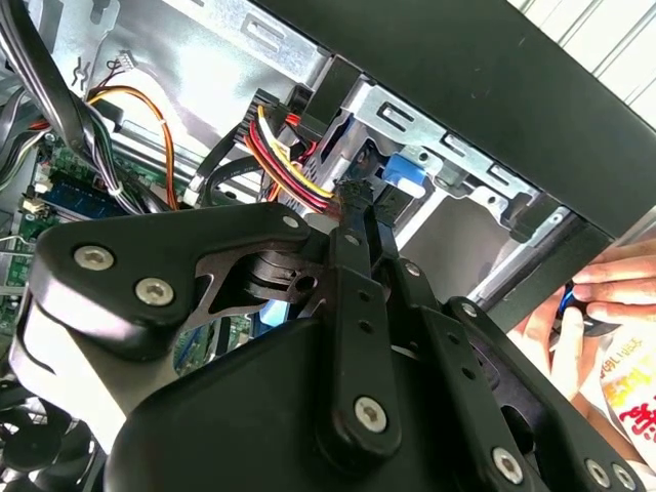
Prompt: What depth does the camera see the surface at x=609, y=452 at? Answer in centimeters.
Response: Approx. 8.4 cm.

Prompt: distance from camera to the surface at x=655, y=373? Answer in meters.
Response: Approx. 0.565 m.

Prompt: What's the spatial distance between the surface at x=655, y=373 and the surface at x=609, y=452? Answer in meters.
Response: Approx. 0.643 m.

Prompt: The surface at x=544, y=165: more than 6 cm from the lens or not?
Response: Yep.

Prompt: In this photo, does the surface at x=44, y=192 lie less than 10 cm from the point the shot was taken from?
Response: Nope.

